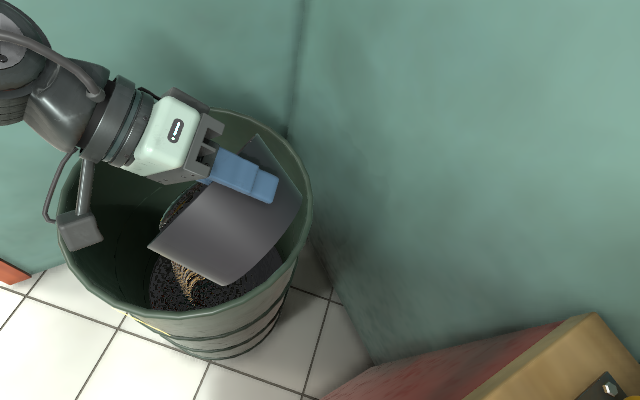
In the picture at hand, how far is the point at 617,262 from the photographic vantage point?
1.193ft

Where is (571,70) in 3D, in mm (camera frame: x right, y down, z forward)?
(252, -130, 341)

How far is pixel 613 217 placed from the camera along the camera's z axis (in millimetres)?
352

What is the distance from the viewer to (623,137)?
32.2cm

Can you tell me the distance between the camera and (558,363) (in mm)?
362

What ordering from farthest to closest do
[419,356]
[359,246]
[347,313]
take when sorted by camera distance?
1. [347,313]
2. [359,246]
3. [419,356]

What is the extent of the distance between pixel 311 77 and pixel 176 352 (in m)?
0.912

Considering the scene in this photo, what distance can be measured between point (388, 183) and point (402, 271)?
213 millimetres

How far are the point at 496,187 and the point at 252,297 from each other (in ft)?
1.265

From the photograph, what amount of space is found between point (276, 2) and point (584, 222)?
675 mm

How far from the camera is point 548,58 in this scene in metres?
0.356

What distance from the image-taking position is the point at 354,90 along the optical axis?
27.25 inches

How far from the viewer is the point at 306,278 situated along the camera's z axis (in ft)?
4.078

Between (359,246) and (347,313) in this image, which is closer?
(359,246)

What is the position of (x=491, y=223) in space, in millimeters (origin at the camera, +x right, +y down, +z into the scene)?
(250, 34, 497)

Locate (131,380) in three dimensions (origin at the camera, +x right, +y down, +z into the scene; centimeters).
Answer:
(-55.6, 53.2, 100.4)

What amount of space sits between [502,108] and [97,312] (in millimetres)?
1229

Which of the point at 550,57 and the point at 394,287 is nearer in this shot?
the point at 550,57

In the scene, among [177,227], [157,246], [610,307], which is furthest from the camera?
[610,307]

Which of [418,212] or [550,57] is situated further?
[418,212]

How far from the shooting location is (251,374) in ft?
3.488

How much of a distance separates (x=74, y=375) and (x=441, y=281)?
41.82 inches

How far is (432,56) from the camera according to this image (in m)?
0.488
